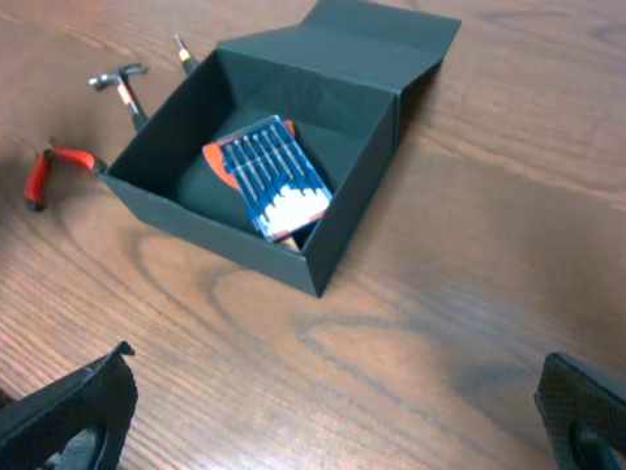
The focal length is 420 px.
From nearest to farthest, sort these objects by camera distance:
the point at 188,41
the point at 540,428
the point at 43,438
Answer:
the point at 43,438
the point at 540,428
the point at 188,41

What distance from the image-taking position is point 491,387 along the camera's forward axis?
1.032 feet

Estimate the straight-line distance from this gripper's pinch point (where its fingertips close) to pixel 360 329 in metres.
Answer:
0.261

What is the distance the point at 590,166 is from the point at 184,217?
1.267 feet

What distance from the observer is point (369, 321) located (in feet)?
1.155

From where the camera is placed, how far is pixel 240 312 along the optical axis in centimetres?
37.0

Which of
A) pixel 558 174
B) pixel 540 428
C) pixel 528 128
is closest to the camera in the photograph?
pixel 540 428

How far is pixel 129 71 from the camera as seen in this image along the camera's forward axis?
546 mm

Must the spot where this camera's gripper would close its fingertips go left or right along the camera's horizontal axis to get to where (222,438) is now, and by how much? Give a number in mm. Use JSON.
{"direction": "left", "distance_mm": 72}

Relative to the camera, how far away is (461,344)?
0.334 m

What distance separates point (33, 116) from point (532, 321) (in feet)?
1.965

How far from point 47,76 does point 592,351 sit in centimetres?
69.1

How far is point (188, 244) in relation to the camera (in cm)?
41.1

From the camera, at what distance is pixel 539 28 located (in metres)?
0.517

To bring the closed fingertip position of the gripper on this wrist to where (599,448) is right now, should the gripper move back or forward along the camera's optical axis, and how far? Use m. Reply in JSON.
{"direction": "back", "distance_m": 0.019}

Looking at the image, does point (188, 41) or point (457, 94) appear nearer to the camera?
point (457, 94)

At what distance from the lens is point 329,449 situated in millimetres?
308

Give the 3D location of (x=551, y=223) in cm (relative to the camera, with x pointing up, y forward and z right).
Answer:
(1.0, 37.8, 21.9)

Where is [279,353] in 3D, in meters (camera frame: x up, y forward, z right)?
(-0.096, 0.348, -0.027)

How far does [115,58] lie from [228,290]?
39.4 cm

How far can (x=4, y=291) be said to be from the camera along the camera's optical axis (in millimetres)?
409

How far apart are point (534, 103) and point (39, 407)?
1.673 ft

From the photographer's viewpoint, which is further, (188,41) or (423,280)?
(188,41)

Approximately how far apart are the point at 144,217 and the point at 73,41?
1.217 feet

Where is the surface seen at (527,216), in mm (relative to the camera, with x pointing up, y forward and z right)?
(18, 384, 200)

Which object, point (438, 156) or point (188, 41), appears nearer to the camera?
point (438, 156)

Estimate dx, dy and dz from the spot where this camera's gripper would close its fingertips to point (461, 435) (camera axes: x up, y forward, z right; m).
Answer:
(-0.111, 0.207, 0.103)
